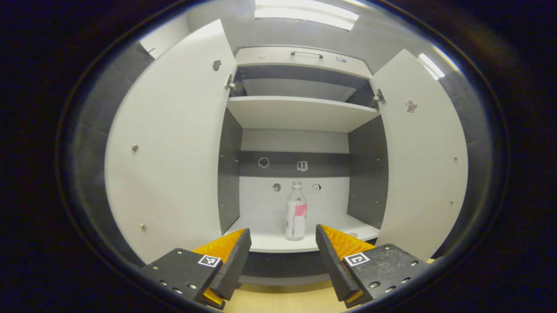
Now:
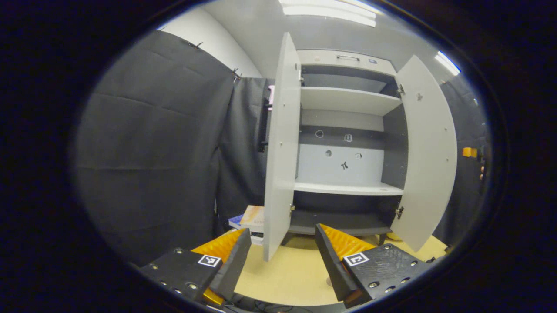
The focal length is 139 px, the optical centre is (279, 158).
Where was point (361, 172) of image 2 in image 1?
[320, 209]
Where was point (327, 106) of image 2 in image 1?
[273, 124]
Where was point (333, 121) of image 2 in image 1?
[282, 143]
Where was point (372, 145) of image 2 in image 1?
[334, 172]
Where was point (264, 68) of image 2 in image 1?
hidden
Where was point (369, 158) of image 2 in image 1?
[330, 190]
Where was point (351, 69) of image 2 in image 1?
[310, 70]
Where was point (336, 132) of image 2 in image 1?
[286, 159]
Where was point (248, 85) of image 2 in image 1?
hidden
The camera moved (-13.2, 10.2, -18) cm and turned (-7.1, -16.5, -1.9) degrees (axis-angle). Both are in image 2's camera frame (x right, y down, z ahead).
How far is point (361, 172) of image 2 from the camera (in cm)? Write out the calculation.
In image 1: (320, 209)
Lens distortion: too large to triangulate
Depth ≈ 70.7 cm
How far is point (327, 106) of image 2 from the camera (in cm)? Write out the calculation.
In image 1: (273, 124)
Lens distortion: too large to triangulate
Depth ≈ 69.8 cm
